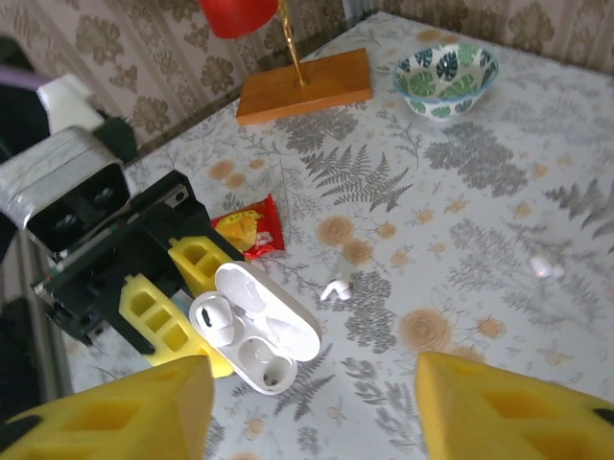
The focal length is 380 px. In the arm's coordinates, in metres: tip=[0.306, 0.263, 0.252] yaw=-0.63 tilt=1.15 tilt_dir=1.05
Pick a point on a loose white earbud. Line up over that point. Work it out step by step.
Loose white earbud: pixel (335, 287)
Going straight down, the gripper lands: below the image
Offset right in the image ≈ -0.029 m
Offset up in the image ≈ 0.160 m
Image right, in the arm's axes = (cos(yaw), sin(yaw)) = (cos(-0.63), sin(-0.63)) = (0.808, -0.589)
Image up, in the arm's axes = (-sin(yaw), cos(yaw)) = (0.589, 0.808)
Move = offset right × image right + offset up × image up = -0.029 × (0.808, -0.589) + 0.160 × (0.589, 0.808) = (0.071, 0.146) m
Target = tip + move = (0.306, 0.263) + (0.071, 0.146) = (0.377, 0.409) m
Length of the move = √(0.071² + 0.146²) = 0.162 m
Already lined up (within 0.02 m)? 0.162 ≥ 0.02, so no
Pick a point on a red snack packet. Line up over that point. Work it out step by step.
Red snack packet: pixel (251, 228)
Going straight down, the gripper lands: below the image
Offset right in the image ≈ -0.120 m
Offset up in the image ≈ 0.249 m
Image right, in the arm's axes = (cos(yaw), sin(yaw)) = (cos(-0.63), sin(-0.63)) = (0.808, -0.589)
Image up, in the arm's axes = (-sin(yaw), cos(yaw)) = (0.589, 0.808)
Move = offset right × image right + offset up × image up = -0.120 × (0.808, -0.589) + 0.249 × (0.589, 0.808) = (0.050, 0.272) m
Target = tip + move = (0.306, 0.263) + (0.050, 0.272) = (0.356, 0.535) m
Length of the move = √(0.050² + 0.272²) = 0.277 m
Already lined up (within 0.02 m)? 0.277 ≥ 0.02, so no
